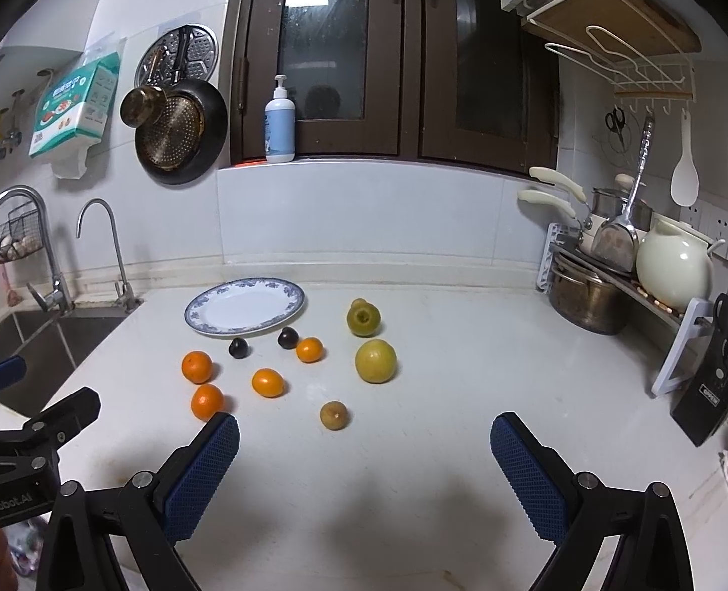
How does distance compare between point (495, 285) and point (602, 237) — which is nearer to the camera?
point (602, 237)

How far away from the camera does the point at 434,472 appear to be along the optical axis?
23.3 centimetres

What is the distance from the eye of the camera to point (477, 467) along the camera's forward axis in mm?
236

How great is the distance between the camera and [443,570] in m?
0.147

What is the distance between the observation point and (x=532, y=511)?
0.206 ft

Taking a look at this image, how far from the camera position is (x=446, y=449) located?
258mm

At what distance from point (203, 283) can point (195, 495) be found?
0.626 meters

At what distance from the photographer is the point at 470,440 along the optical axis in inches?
10.51

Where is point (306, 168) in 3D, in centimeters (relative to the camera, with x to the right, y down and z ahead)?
(-10.8, -24.1, 53.9)

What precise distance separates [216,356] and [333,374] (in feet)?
0.553

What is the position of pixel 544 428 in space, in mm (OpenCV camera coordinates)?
(200, 142, 272)

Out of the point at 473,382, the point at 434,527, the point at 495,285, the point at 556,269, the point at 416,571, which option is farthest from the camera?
the point at 495,285

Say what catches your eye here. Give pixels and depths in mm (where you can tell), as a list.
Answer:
- cream jug (672,269)
- blue-rimmed white plate (201,312): 479 mm
- knife block (710,399)

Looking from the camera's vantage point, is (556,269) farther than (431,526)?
Yes

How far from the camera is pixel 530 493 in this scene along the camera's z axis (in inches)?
2.63

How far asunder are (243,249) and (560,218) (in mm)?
704

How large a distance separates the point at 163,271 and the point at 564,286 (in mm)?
849

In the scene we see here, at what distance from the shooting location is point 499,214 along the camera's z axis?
0.588m
